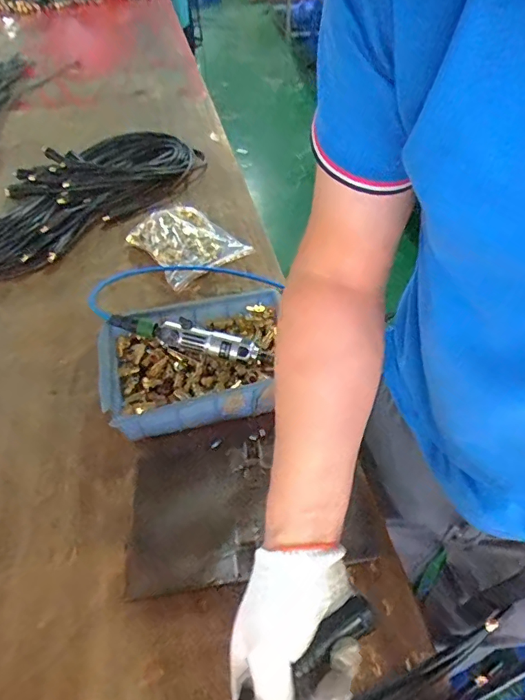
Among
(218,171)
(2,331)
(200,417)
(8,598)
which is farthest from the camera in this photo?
(218,171)

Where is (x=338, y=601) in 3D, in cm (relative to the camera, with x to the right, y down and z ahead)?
(5.9, 19.4, 36.6)

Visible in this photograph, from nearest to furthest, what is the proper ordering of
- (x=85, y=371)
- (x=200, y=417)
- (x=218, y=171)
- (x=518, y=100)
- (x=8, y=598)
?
(x=518, y=100), (x=8, y=598), (x=200, y=417), (x=85, y=371), (x=218, y=171)

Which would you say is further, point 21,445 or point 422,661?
point 21,445

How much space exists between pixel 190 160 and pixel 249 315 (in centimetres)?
68.9

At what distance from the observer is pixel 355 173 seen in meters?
0.333

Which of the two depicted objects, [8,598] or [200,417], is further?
[200,417]

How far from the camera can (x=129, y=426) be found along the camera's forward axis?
0.630m

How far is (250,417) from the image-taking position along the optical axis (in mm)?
719

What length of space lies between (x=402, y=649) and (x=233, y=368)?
42.3 cm

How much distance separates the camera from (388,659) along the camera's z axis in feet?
1.657

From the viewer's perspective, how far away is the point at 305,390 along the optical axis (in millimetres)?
391

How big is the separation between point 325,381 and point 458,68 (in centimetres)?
23.8

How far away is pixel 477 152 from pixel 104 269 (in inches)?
35.65

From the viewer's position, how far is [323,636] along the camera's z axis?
35.4 centimetres

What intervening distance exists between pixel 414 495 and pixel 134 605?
0.369m

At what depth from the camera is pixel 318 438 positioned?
388 mm

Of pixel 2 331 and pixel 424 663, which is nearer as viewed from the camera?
pixel 424 663

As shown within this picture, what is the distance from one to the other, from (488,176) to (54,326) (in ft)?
2.685

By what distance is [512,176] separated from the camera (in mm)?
231

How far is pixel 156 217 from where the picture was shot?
1.021 metres

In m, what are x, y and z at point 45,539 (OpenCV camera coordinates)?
(-0.274, 0.240, 0.601)

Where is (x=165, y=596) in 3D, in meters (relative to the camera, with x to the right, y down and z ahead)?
(-0.112, 0.282, 0.544)
